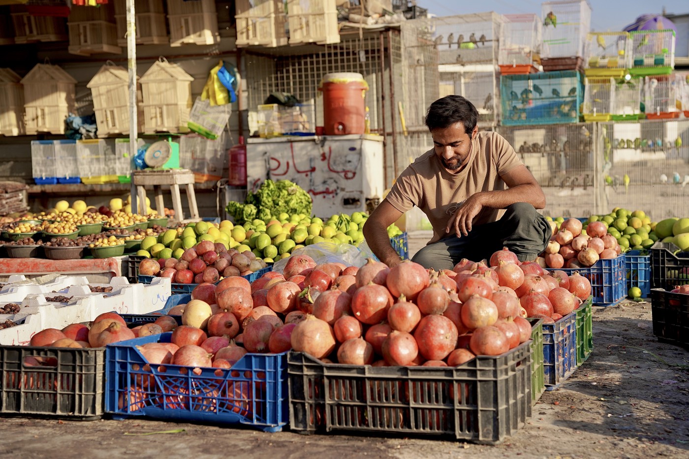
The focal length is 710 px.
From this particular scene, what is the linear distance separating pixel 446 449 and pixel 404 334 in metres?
0.49

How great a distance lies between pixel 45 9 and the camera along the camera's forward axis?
39.3 feet

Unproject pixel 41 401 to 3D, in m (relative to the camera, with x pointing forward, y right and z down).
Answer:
(3.36, -1.43, 0.81)

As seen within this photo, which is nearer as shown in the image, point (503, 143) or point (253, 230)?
point (503, 143)

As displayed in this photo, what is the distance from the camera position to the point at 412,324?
3.03 meters

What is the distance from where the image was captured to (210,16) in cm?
1245

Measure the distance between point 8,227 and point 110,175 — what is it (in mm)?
4979

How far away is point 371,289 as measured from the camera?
10.5 ft

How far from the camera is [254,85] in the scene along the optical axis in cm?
1338

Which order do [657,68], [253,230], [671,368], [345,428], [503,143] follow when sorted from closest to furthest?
[345,428], [671,368], [503,143], [253,230], [657,68]

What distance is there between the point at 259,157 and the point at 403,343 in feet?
30.6

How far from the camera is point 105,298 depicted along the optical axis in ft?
15.3

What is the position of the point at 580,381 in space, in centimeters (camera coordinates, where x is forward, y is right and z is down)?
(392, 130, 84)

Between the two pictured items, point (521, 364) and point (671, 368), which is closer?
point (521, 364)

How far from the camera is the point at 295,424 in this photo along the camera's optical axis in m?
3.10

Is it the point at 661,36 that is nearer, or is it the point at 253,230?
the point at 253,230

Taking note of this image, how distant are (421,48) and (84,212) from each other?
6.94 m

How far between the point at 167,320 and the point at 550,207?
460 inches

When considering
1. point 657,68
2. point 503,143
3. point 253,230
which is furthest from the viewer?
point 657,68

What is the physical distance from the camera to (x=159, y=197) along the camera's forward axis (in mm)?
9992

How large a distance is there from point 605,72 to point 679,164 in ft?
7.48

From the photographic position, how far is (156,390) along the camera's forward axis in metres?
3.28

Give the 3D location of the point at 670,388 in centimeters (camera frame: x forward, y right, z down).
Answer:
(375, 171, 84)
